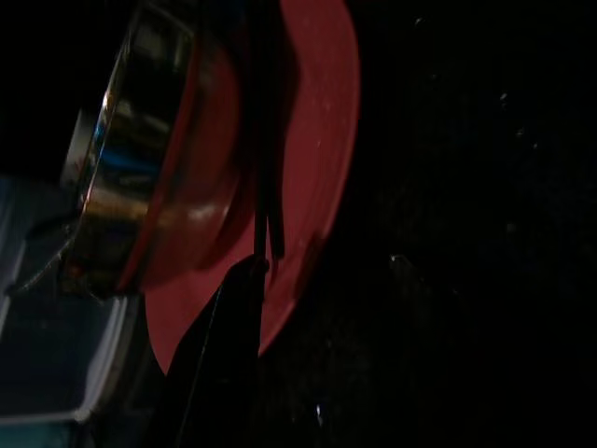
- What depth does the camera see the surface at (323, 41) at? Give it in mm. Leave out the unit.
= 162
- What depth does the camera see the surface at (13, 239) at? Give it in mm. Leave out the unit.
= 328
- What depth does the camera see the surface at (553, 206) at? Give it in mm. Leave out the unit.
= 90
